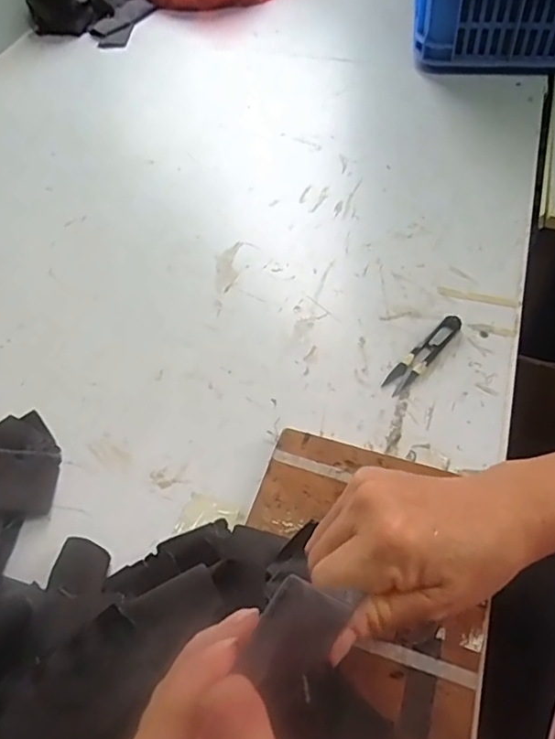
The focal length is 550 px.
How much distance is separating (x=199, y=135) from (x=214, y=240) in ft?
0.700

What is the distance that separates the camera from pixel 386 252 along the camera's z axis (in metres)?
0.589

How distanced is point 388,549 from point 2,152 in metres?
0.781

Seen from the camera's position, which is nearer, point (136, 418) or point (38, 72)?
point (136, 418)

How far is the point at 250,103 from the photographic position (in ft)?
2.590

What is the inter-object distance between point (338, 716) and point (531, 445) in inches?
24.38

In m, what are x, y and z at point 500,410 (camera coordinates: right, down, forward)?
(0.194, 0.035, 0.474)

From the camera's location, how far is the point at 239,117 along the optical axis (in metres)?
0.770

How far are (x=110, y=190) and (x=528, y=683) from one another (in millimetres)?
862

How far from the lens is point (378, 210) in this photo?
0.621 meters

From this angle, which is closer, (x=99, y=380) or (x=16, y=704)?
(x=16, y=704)

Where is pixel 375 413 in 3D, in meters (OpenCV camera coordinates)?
(0.086, 0.038, 0.483)

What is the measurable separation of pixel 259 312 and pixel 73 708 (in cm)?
35.3

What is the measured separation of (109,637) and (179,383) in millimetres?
227

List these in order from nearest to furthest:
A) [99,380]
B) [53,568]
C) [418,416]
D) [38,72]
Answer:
[53,568], [418,416], [99,380], [38,72]

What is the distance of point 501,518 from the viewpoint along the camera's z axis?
0.252m

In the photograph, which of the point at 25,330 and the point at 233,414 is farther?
the point at 25,330

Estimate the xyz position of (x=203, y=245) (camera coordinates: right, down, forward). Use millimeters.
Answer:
(-83, -142, 629)

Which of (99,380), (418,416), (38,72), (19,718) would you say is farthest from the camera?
(38,72)

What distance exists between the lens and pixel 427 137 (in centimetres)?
69.2

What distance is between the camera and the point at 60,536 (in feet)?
1.468

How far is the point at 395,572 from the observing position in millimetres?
227

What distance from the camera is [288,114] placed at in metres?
0.749
